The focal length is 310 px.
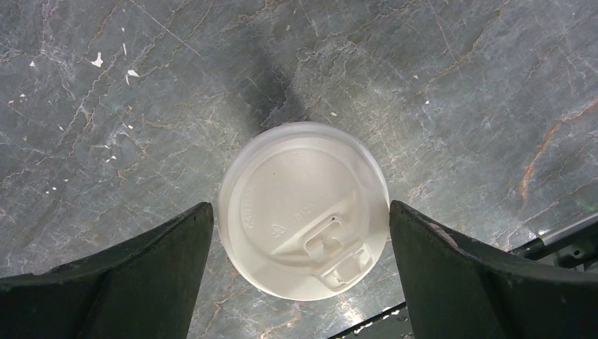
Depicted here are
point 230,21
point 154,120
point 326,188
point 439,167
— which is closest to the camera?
point 326,188

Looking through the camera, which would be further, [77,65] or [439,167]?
[439,167]

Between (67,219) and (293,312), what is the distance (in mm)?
235

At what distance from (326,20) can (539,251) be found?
1.056 ft

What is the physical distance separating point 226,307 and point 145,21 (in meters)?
0.273

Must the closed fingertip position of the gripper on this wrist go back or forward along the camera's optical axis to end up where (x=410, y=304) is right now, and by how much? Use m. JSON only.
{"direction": "back", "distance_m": 0.028}

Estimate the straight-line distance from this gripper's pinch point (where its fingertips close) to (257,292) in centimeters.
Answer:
20.3

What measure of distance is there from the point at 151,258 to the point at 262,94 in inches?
6.97

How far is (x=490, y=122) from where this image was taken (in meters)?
0.267

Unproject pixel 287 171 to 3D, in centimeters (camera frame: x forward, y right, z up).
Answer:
(14.0, -0.8, 0.0)

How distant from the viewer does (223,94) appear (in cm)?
24.1

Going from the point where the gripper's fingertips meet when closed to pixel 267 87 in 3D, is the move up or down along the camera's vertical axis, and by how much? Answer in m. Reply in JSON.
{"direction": "up", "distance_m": 0.084}

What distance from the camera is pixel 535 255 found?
32.3 cm

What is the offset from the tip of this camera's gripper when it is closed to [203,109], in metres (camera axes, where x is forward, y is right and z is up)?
(0.094, -0.078, 0.068)

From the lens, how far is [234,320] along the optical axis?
32.7 cm

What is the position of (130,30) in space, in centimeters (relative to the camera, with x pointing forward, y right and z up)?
(22.0, -12.6, 10.1)

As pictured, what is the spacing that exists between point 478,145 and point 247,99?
20.8 cm

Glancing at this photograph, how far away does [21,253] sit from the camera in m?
0.278

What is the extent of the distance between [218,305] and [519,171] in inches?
12.88

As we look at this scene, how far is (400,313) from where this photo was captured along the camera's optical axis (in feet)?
1.121

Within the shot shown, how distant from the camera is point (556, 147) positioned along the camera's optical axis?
281mm

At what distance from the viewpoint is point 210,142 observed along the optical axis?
0.254m

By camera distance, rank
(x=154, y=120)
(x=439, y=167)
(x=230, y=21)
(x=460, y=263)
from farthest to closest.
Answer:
(x=439, y=167)
(x=154, y=120)
(x=230, y=21)
(x=460, y=263)

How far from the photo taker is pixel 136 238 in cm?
10.0

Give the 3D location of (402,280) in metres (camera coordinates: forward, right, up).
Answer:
(0.130, 0.042, -0.047)

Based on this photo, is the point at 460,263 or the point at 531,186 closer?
the point at 460,263

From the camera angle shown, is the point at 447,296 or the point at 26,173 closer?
the point at 447,296
